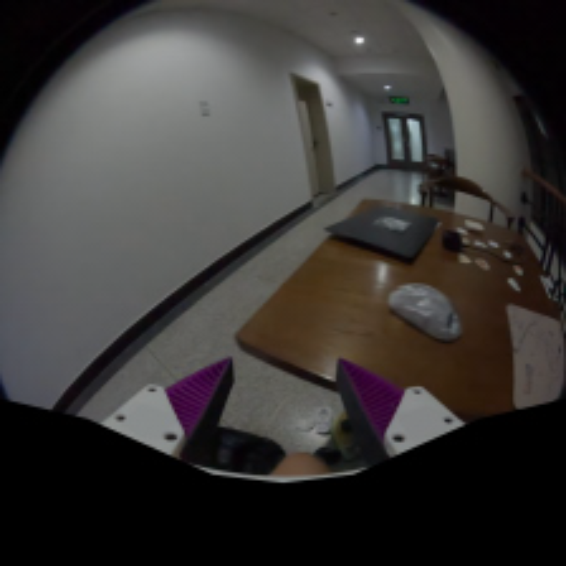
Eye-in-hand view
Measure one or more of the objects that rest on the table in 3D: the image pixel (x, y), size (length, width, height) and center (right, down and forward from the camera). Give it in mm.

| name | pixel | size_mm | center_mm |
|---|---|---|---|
| clear plastic bag | [423, 307] | [119, 66, 31] | [208, 43, 262] |

